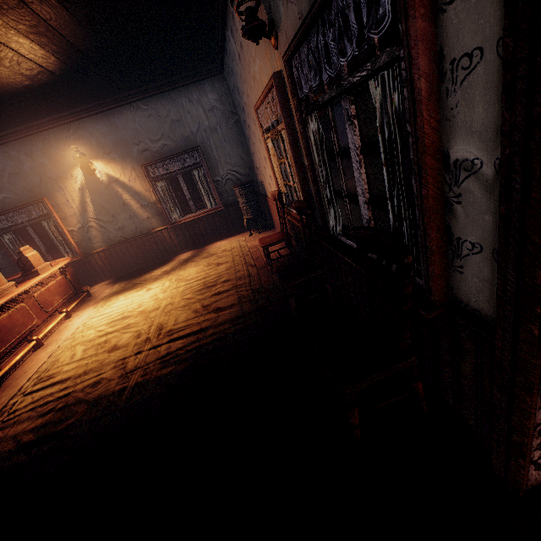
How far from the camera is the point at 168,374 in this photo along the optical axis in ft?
9.52

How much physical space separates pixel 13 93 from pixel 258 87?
14.1 ft

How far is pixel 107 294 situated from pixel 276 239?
4.46 metres

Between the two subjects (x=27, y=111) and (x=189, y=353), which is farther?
(x=27, y=111)

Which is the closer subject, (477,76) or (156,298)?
(477,76)

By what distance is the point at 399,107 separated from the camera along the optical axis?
46.7 inches

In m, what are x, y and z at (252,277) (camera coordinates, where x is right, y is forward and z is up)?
(-0.31, 4.59, -0.12)

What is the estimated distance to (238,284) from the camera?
4.48 meters

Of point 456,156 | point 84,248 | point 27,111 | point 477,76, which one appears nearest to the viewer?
point 477,76

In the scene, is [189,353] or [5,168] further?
[5,168]

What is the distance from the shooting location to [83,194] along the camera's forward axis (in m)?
6.81

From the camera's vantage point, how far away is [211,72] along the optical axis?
6.35m

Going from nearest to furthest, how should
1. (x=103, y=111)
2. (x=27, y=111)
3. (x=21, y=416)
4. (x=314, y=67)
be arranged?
1. (x=314, y=67)
2. (x=21, y=416)
3. (x=27, y=111)
4. (x=103, y=111)

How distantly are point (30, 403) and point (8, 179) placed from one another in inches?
236

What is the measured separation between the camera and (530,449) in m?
1.17

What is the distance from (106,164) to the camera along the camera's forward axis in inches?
263

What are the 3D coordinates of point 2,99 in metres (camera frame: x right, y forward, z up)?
(-4.59, 4.64, 2.94)

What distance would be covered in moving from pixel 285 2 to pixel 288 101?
758 millimetres

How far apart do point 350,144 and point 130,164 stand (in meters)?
6.62

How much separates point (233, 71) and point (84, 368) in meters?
5.52

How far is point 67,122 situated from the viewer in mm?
6188

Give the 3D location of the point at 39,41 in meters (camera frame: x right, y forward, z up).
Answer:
(-3.02, 3.53, 2.99)

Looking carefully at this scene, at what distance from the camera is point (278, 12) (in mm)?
2186
